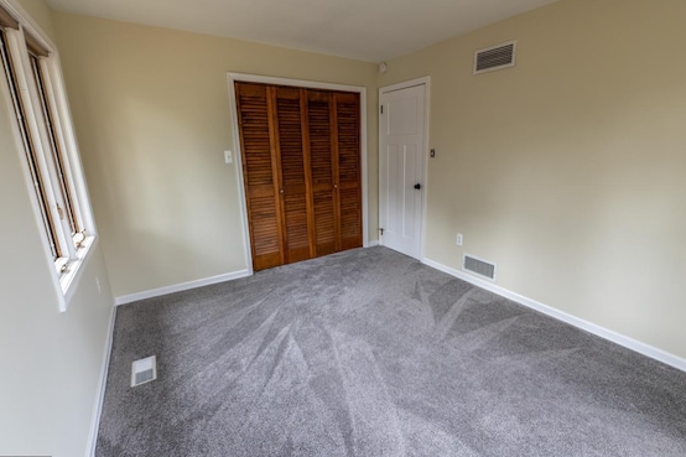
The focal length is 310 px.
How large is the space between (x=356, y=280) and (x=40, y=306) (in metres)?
2.43

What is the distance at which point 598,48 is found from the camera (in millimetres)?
1949

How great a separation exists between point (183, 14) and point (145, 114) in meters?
0.90

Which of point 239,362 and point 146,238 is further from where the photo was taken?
point 146,238

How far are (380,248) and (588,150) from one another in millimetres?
2667

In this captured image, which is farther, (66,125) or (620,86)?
(66,125)

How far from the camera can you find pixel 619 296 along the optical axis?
209 centimetres

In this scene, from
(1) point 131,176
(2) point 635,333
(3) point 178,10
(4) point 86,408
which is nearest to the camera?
(4) point 86,408

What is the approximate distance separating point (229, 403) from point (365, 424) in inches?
30.8

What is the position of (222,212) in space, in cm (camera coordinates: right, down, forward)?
(-124, -17, 334)

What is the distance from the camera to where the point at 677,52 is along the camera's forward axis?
1.64m

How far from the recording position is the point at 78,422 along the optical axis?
1489 millimetres

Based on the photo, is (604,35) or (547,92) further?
(547,92)

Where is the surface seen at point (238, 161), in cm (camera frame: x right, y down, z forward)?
(-106, -69, 327)

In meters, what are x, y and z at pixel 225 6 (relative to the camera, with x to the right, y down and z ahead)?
(-0.86, -1.65, 2.34)

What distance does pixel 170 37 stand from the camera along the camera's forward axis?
2798mm

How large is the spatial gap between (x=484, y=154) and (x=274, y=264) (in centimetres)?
258

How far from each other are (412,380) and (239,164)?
8.47ft

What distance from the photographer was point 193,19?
8.50 ft

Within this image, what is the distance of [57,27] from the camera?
2.48m

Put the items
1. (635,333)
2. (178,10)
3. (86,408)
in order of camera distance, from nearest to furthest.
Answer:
(86,408) < (635,333) < (178,10)

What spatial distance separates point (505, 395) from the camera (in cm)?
176

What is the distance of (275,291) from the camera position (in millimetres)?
3162
